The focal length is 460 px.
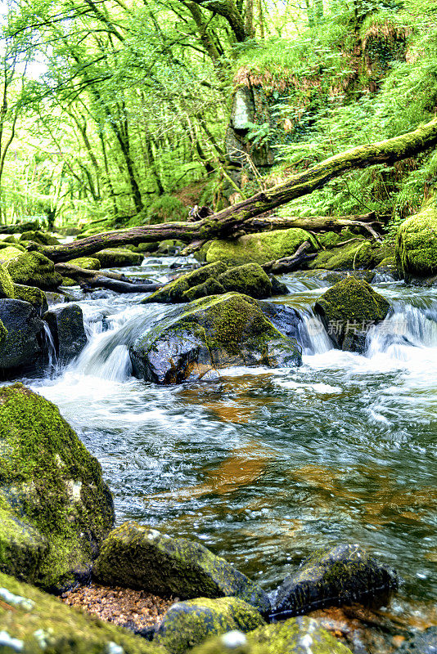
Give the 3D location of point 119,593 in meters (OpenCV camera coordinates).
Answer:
(-0.42, 1.13, 1.95)

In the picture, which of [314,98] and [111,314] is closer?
[111,314]

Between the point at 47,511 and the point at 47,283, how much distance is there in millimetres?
8664

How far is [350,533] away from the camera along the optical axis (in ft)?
8.30

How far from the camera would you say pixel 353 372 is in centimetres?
634

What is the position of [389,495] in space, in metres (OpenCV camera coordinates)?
(1.10, 1.09, 2.96)

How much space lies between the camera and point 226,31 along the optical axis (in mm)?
20516

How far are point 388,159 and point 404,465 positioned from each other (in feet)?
27.8

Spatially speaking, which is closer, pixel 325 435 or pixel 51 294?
pixel 325 435

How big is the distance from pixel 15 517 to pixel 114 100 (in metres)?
17.3

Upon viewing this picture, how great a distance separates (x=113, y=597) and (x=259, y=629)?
68 cm

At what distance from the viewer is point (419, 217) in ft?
30.8

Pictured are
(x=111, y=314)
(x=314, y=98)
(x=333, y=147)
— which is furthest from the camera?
(x=314, y=98)

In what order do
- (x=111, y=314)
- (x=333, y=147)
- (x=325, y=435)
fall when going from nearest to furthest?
(x=325, y=435)
(x=111, y=314)
(x=333, y=147)

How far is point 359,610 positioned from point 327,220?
1101cm

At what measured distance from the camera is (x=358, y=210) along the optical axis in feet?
45.3

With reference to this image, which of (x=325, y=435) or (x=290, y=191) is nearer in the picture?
(x=325, y=435)

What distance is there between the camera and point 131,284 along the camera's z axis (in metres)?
10.9

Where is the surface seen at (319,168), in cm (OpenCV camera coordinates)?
(221, -347, 1007)

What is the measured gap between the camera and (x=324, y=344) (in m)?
7.50

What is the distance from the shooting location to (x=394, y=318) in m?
7.61

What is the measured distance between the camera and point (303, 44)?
54.0 ft

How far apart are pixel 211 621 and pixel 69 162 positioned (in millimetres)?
33058
